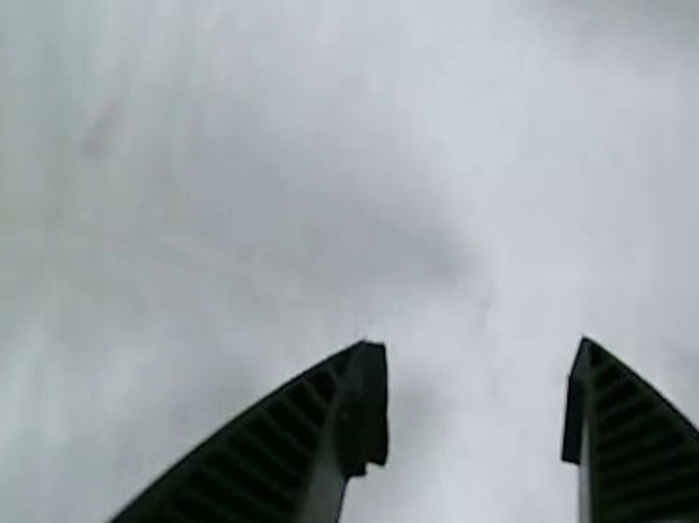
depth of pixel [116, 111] 15.4 cm.
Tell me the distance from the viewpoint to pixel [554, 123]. 14.9 cm.
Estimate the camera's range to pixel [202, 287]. 15.4 cm.
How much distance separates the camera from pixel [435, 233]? 15.1 cm.
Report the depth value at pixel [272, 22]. 15.2 cm.
